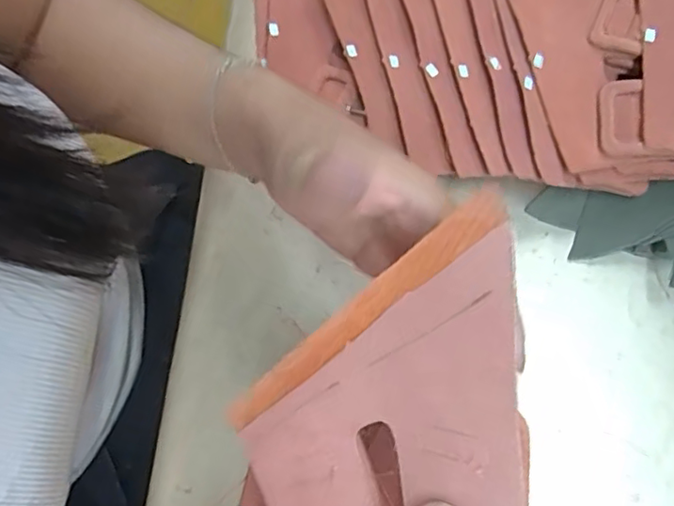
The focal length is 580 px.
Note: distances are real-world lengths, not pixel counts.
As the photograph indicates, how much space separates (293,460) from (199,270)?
6.83 inches

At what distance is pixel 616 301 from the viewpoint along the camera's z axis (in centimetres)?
33.7

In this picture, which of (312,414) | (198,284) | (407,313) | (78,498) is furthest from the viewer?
(78,498)

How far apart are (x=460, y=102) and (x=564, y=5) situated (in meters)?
0.086

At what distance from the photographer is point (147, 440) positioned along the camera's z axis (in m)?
0.430

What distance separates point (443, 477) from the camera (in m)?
0.188

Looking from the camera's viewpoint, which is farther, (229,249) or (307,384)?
(229,249)

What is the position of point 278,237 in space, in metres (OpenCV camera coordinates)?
(-0.036, -0.009, 0.372)

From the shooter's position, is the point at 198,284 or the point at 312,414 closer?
the point at 312,414

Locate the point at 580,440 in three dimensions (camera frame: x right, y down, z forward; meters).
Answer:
(0.144, 0.111, 0.327)

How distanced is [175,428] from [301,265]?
0.123 metres

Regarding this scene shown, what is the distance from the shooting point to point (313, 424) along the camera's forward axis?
0.730 ft

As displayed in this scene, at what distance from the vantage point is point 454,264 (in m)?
0.190

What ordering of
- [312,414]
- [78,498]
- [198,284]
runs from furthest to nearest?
1. [78,498]
2. [198,284]
3. [312,414]

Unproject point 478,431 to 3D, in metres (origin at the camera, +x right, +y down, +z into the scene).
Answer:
(0.045, 0.057, 0.178)

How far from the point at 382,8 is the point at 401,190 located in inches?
7.43

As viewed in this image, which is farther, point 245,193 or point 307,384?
point 245,193

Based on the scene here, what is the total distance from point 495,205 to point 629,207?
19.3cm

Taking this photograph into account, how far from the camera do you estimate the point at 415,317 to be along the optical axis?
19.6cm

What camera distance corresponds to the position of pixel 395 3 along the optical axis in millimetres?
368

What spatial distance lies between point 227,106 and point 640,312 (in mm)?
258

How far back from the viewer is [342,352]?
0.214m

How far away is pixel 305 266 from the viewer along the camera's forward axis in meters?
0.367
